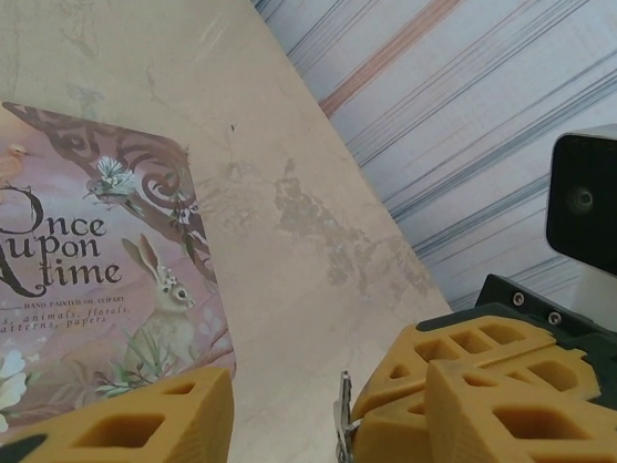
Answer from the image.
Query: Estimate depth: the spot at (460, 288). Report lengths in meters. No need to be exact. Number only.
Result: 0.73
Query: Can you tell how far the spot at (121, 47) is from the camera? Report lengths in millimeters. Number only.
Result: 446
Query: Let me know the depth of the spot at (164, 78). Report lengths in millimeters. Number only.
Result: 469
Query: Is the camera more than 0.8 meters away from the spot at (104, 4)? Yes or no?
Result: no
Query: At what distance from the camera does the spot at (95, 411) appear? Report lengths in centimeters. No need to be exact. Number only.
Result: 7
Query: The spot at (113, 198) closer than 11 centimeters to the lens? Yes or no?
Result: no
